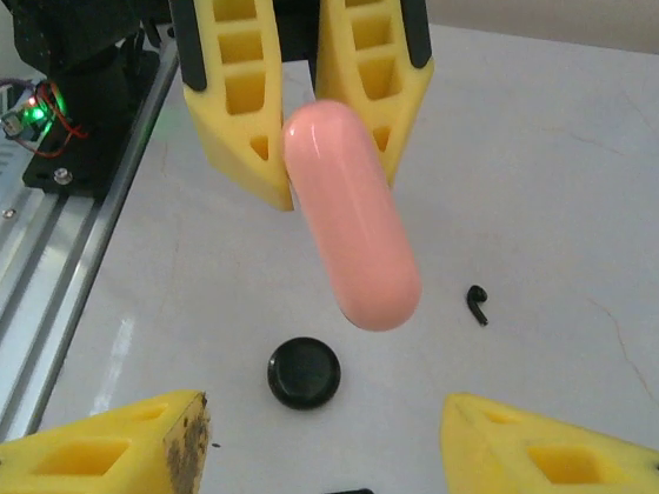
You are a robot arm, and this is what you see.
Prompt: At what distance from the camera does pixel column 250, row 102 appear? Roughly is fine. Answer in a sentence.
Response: The camera is separated from pixel column 250, row 102 by 12 centimeters.

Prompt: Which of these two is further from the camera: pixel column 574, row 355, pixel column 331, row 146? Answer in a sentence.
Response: Between pixel column 574, row 355 and pixel column 331, row 146, the more distant from the lens is pixel column 574, row 355.

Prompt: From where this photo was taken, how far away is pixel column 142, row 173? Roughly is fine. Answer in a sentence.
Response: Pixel column 142, row 173 lies at roughly 40 centimeters from the camera.

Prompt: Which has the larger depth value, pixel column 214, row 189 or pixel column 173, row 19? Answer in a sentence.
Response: In terms of distance to the camera, between pixel column 214, row 189 and pixel column 173, row 19 the larger belongs to pixel column 214, row 189.

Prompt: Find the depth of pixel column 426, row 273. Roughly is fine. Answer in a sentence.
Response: Pixel column 426, row 273 is at a depth of 38 centimeters.

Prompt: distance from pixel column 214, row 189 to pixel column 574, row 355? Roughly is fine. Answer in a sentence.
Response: A string stretched from pixel column 214, row 189 to pixel column 574, row 355 would measure 32 centimeters.

